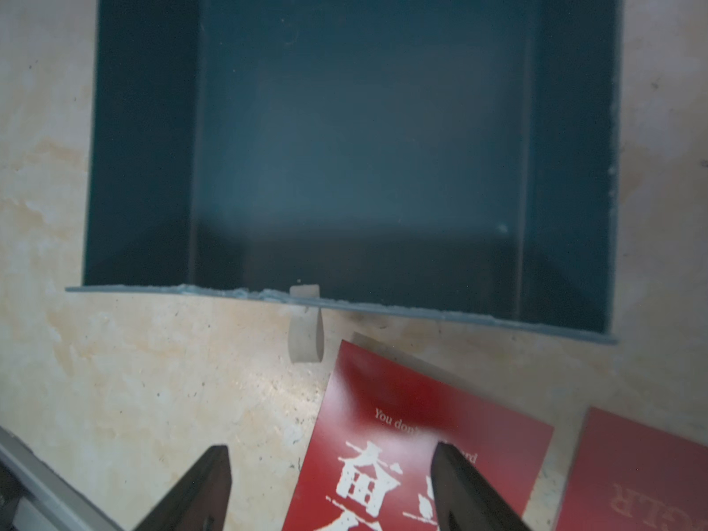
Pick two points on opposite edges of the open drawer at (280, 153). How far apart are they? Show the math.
Physical size ≈ 17.5 cm
Opposite edges: (91, 144), (617, 171)
Size in pixels = √((617 - 91)² + (171 - 144)²) = 527 px
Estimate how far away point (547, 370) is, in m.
0.13
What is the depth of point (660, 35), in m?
0.12
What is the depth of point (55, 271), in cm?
21.5
